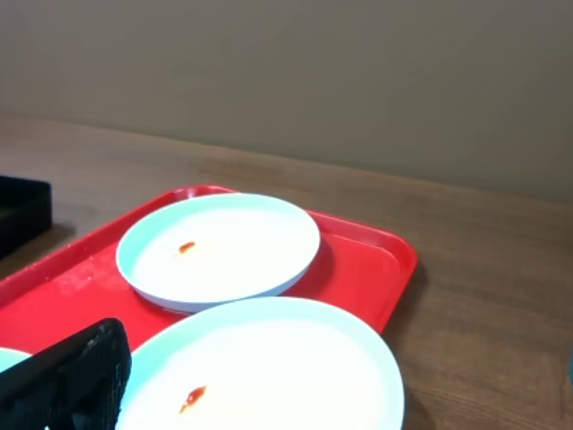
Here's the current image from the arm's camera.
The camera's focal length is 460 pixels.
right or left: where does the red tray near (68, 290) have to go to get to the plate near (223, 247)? right
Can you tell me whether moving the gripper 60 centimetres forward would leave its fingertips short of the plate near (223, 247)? No
